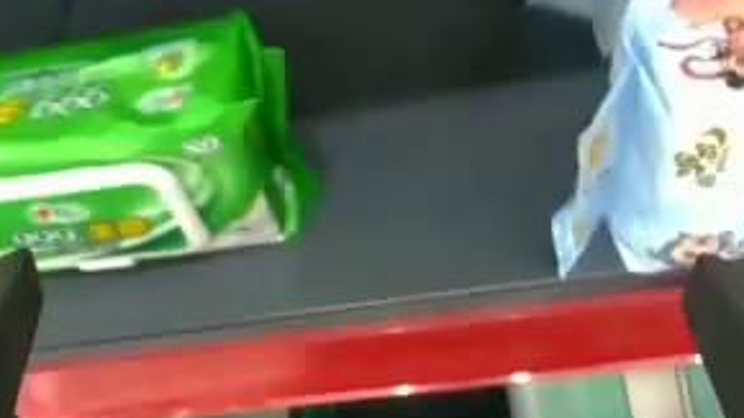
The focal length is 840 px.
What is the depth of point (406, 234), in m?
0.405
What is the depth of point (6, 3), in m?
0.577
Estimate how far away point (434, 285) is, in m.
0.386
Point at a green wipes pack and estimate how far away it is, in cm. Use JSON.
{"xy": [96, 152], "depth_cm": 34.8}
